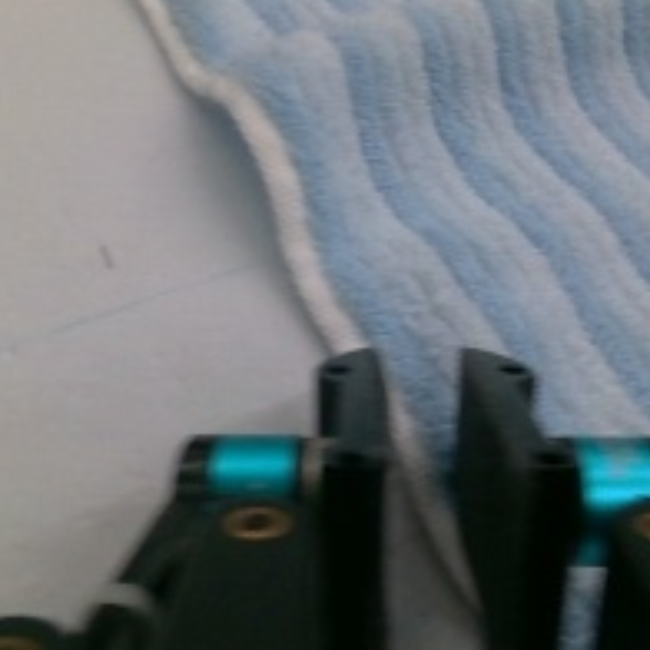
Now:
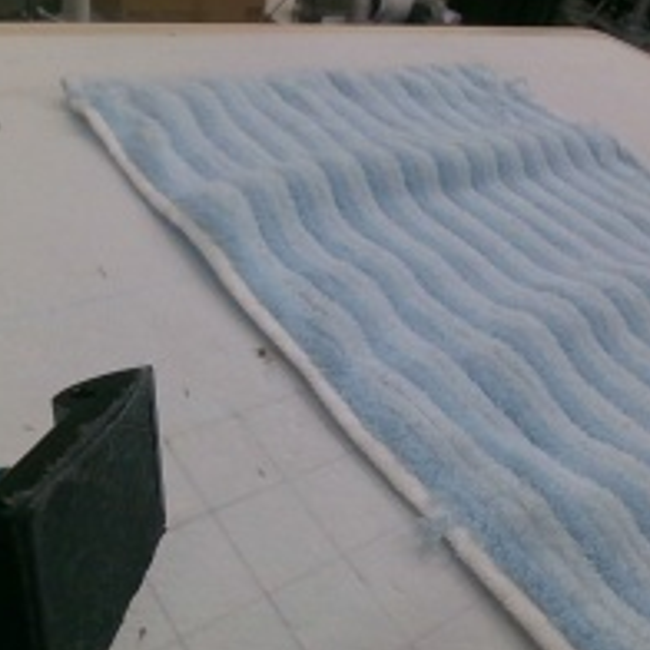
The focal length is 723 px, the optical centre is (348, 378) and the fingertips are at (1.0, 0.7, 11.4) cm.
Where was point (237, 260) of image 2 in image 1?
[318, 211]
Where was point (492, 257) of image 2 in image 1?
out of view
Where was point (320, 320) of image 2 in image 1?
[442, 339]
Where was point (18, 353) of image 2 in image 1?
out of view
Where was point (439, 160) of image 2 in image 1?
out of view
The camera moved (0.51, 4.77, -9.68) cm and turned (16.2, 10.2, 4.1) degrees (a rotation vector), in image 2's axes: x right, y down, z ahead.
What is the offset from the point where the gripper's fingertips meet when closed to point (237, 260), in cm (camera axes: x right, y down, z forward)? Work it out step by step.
Match in image 1: (318, 211)
Lens distortion: small
With the camera's turn undone = (318, 211) rotated by (-16.2, -10.2, -4.1) degrees = (184, 424)
Disparity in y = 424 - 260 = 164 px
Pixels from centre = 424 - 378 = 46 px
Depth = (focal length * move down - pixels from centre * move ahead) / disparity = (723 * 4.77 - 46 * (-9.68)) / 164 = (3448.71 - (-445.28)) / 164 = 3893.99 / 164 = 23.7 cm
Right of the camera = (x - centre x) * depth / focal length = (237 - 348) * 23.7 / 723 = -3.6 cm
Down from the camera = (y - centre y) * depth / focal length = (260 - 378) * 23.7 / 723 = -3.9 cm
Offset = (right, down, depth) - fingertips = (-3.6, -3.9, 23.7) - (1.0, 0.7, 11.4) = (-4.6, -4.6, 12.3) cm
Is that point where the fingertips would close? no
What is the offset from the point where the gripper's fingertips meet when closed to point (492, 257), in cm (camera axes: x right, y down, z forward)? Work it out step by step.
Match in image 1: out of view, so can't triangulate
Depth ≈ 27.7 cm
Right of the camera = (x - centre x) * depth / focal length = (492 - 348) * 27.7 / 723 = 5.5 cm
Down from the camera = (y - centre y) * depth / focal length = (257 - 378) * 27.7 / 723 = -4.6 cm
Offset = (right, down, depth) - fingertips = (5.5, -4.6, 27.7) - (1.0, 0.7, 11.4) = (4.5, -5.3, 16.3) cm
Is that point where the fingertips would close? no
